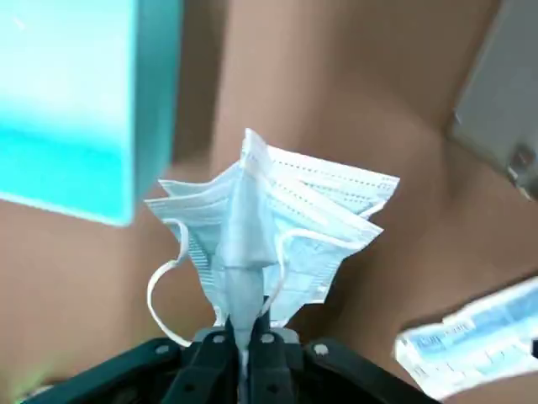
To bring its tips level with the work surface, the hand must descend 8 in.
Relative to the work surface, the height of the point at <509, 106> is 3 in.
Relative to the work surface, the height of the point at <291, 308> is 7 in.
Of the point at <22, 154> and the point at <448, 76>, the point at <448, 76> is lower.
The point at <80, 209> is 4 in above the work surface.
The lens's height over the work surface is 12 in.
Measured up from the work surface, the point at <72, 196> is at 4 in.
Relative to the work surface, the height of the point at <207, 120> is 0 in.
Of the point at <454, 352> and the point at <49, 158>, the point at <49, 158> is higher.
